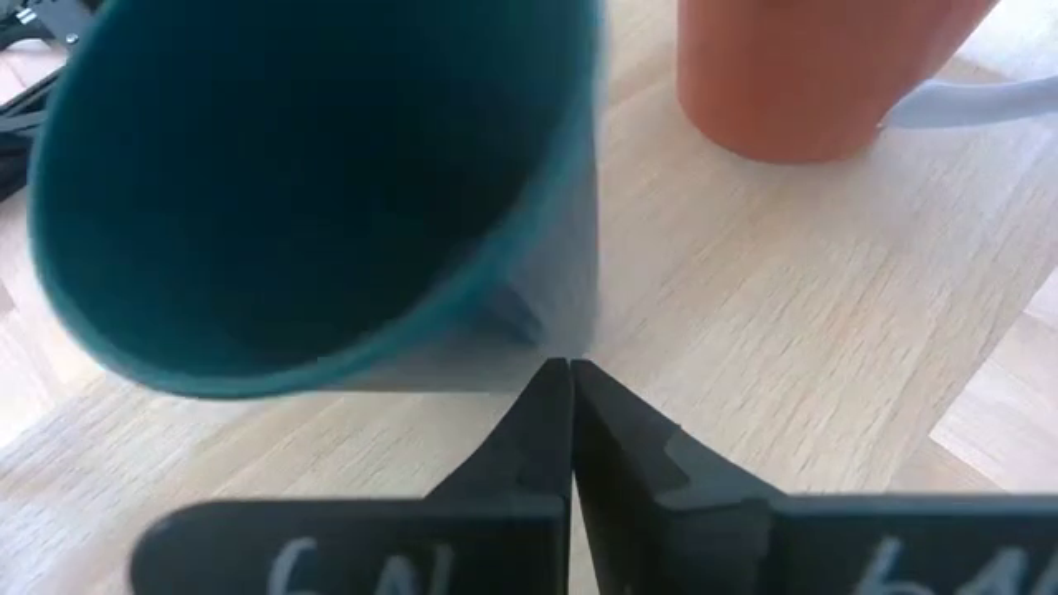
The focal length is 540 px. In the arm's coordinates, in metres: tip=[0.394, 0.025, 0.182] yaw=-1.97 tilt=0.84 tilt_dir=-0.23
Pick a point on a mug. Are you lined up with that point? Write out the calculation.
Mug: at (802, 71)
Spot straight below the gripper: (596, 440)
Error right in the picture ≈ 0.065 m
Error up in the picture ≈ 0.090 m
Picture right, in the arm's axes = (cos(yaw), sin(yaw)) = (cos(-1.97), sin(-1.97)) = (-0.389, -0.921)
Picture up, in the arm's axes = (-sin(yaw), cos(yaw)) = (0.921, -0.389)
Move = error right * picture right + error up * picture up = 0.065 * (-0.389, -0.921) + 0.090 * (0.921, -0.389) = (0.058, -0.095) m
Goal = tip + move = (0.394, 0.025) + (0.058, -0.095) = (0.452, -0.070) m
Distance to move = sqrt(0.058^2 + (-0.095)^2) = 0.111 m
Lined up (within 0.02 m)? 0.111 >= 0.02, so no
